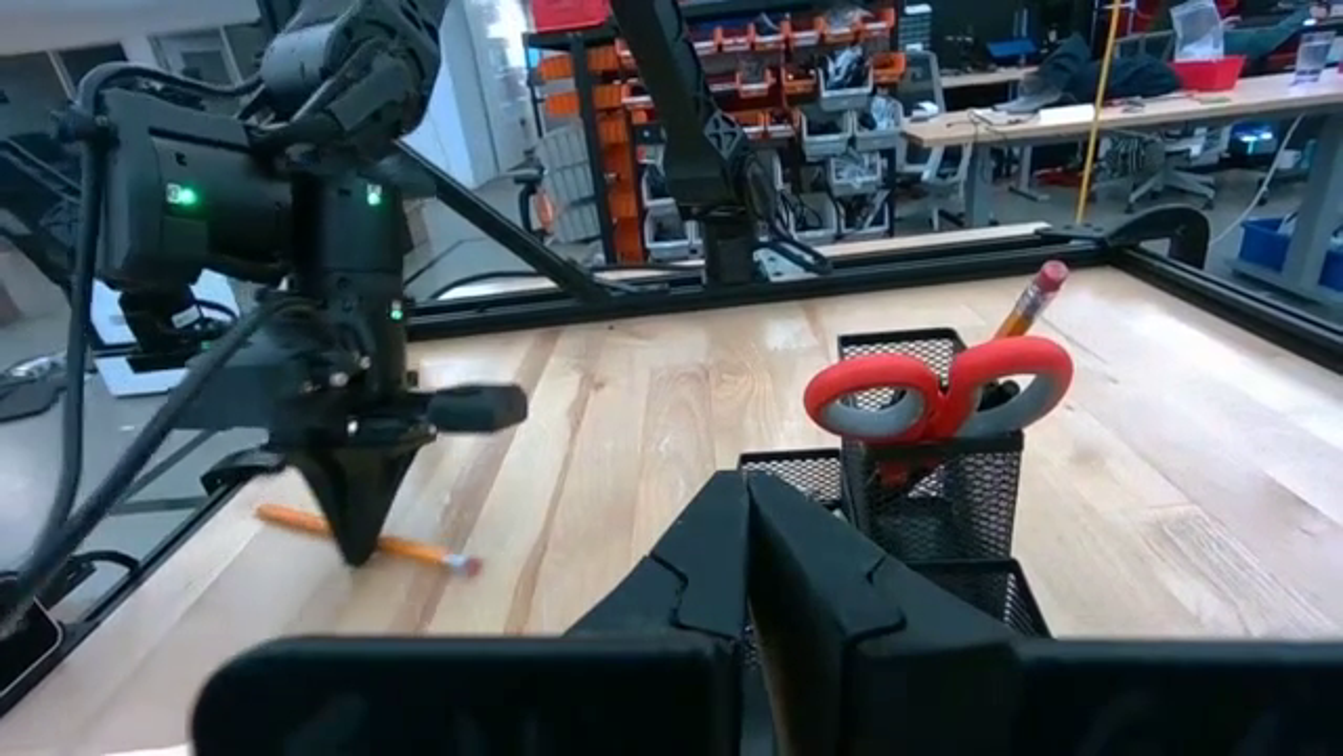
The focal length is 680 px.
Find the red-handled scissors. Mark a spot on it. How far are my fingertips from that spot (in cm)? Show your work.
Where the fingertips would meet: at (740, 495), depth ≈ 10.9 cm
Red-handled scissors: at (934, 412), depth ≈ 21.0 cm
Forward = object depth - fingertip depth = 21.0 - 10.9 = 10.1 cm
Right of the fingertips ≈ 7.0 cm
Down from the fingertips ≈ -0.8 cm
Total distance = √(forward² + right² + down²) = √(10.1² + 7.0² + (-0.8)²) = 12.3 cm
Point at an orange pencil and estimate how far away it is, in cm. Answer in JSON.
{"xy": [273, 513], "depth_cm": 42.7}
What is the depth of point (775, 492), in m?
0.093
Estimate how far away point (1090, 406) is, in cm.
42.6
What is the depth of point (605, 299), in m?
0.685
